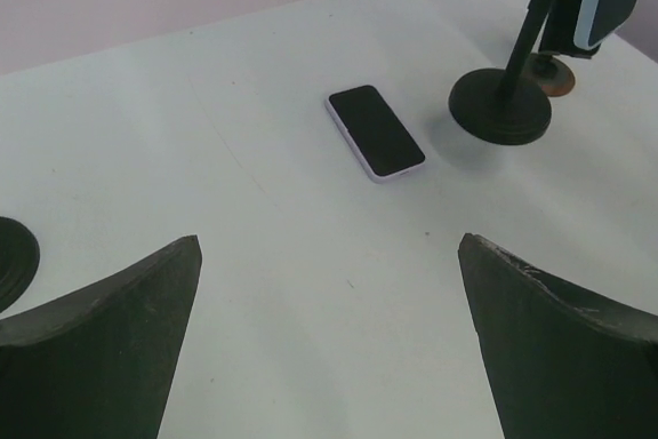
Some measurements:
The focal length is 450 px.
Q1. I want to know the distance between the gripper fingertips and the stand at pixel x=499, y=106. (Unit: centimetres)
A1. ~39.8 cm.

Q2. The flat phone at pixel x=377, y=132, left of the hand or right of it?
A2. Right.

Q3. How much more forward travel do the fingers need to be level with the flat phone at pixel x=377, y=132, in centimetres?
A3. ~31.8 cm.

